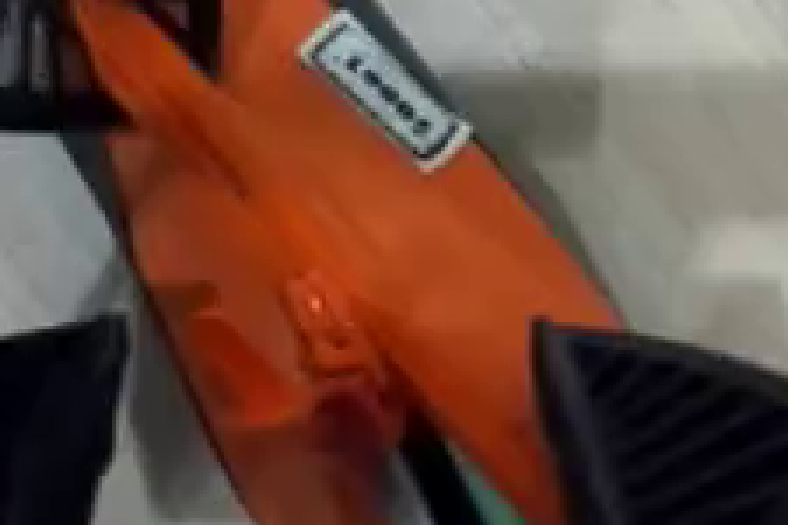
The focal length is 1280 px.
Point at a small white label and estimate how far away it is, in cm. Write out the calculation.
Location: (344, 54)
Endpoints: (319, 29), (454, 156)
Span in pixels = √((454 − 319)² + (156 − 29)²) = 185 px
True span ≈ 3.7 cm
Depth = focal length × true span / span in pixels = 1280 × 3.7 / 185 = 25.6 cm
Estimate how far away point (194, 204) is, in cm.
22.1
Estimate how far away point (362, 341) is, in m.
0.208
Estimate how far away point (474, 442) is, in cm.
21.4
